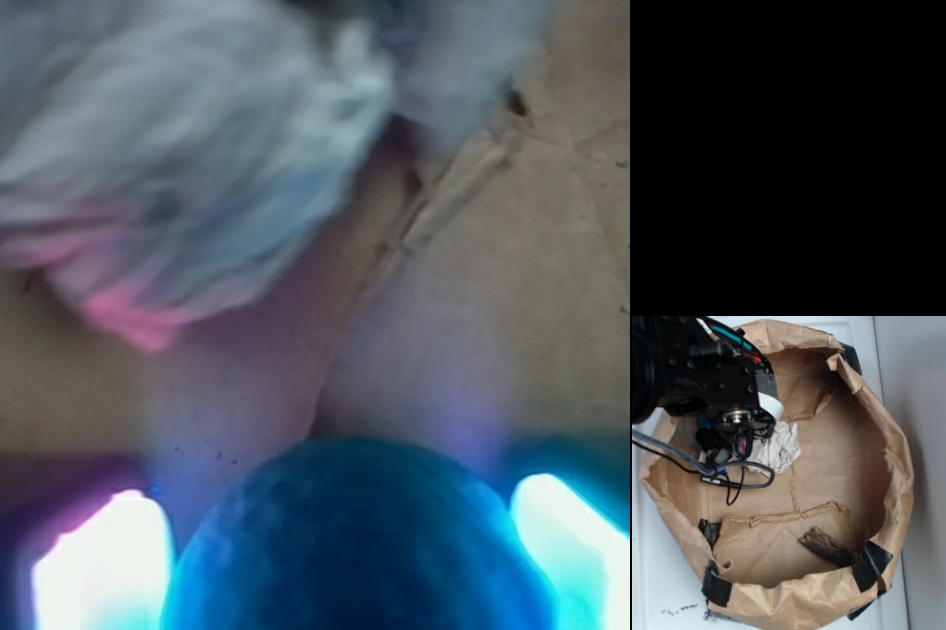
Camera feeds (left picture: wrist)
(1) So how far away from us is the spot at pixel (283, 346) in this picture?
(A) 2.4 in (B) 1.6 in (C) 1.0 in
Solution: A
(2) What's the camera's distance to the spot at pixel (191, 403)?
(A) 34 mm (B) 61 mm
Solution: B
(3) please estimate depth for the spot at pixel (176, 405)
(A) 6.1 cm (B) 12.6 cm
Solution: A
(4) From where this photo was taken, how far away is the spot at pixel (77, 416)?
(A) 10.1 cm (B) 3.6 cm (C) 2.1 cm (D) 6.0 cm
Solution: D
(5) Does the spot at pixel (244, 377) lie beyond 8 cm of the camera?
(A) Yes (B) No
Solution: B
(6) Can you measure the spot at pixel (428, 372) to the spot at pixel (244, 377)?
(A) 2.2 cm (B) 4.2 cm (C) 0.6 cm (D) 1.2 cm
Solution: A
